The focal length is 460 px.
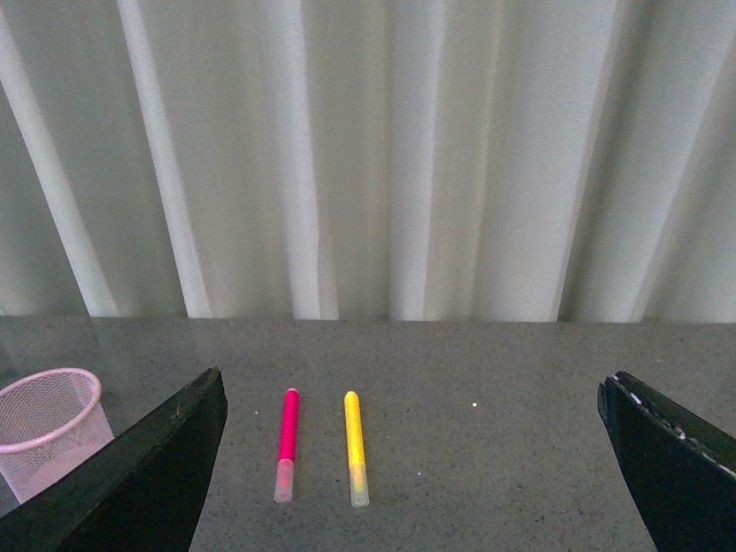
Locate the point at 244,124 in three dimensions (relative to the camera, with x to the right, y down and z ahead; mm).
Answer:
(-152, -192, 559)

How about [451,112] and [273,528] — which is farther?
[451,112]

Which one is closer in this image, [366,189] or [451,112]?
[451,112]

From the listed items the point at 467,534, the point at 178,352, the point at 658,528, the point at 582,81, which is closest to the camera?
the point at 658,528

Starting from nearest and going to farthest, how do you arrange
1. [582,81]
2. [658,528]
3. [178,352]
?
[658,528] → [582,81] → [178,352]

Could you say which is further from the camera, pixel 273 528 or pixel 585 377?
pixel 585 377

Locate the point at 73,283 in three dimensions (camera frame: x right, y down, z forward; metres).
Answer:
(-0.440, 0.003, 0.676)

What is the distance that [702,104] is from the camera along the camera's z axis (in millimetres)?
492

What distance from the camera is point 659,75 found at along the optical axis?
504 millimetres

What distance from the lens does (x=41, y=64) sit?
19.49 inches

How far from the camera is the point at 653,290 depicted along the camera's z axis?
2.108ft

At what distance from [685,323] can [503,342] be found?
0.904 ft

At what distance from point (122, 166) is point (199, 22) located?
0.711 ft

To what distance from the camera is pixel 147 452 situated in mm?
73

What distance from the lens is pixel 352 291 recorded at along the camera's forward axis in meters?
0.68

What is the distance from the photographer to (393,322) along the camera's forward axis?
656mm

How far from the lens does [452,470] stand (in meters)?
0.43

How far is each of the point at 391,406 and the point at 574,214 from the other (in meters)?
0.33

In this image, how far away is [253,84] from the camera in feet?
1.74

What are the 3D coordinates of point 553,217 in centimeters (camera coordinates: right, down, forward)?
(23.8, -8.2, 58.5)

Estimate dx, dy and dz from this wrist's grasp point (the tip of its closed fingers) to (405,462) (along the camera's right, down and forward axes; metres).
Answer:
(0.027, 0.151, 0.336)

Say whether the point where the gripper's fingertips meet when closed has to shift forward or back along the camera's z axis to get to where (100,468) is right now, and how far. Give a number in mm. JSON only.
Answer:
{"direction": "back", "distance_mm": 31}

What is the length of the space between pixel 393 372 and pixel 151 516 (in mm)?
492

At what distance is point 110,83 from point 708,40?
0.66 m

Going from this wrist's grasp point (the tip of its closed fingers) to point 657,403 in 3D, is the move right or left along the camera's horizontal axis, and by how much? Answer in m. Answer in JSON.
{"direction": "right", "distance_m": 0.046}

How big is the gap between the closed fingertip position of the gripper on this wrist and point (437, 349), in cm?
51.0

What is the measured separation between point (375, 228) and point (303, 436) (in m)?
0.29
